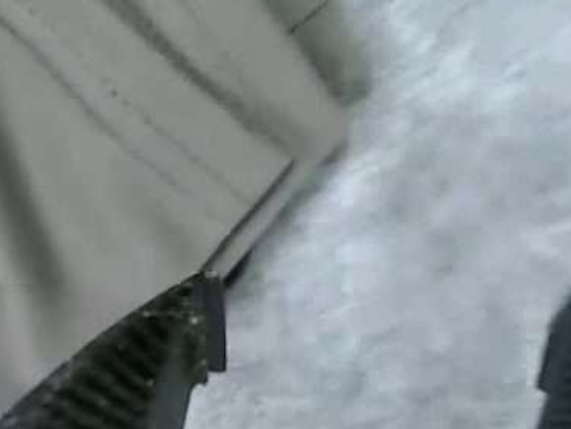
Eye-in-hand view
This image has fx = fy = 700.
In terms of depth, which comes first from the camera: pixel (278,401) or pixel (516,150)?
pixel (516,150)
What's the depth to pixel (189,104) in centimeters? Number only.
16.2
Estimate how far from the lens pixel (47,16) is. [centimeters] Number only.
15.2
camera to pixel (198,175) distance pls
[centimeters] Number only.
16.9
